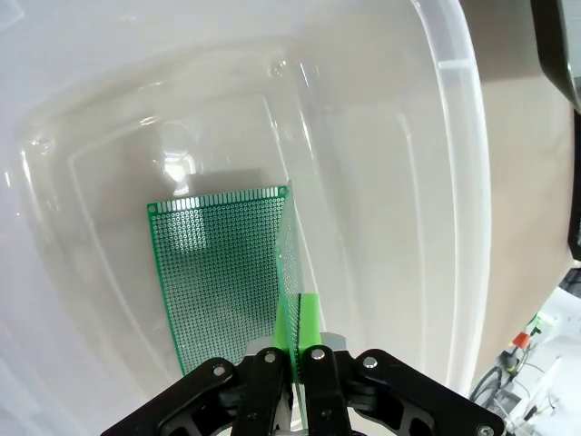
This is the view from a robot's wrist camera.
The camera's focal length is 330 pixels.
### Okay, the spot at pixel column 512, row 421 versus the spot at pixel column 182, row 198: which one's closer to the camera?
The spot at pixel column 182, row 198

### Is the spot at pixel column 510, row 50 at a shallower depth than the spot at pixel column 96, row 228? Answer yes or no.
No

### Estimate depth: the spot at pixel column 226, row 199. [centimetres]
About 18 cm

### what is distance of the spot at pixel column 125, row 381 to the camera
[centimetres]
About 18 cm

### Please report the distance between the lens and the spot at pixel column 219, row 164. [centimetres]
About 17 cm

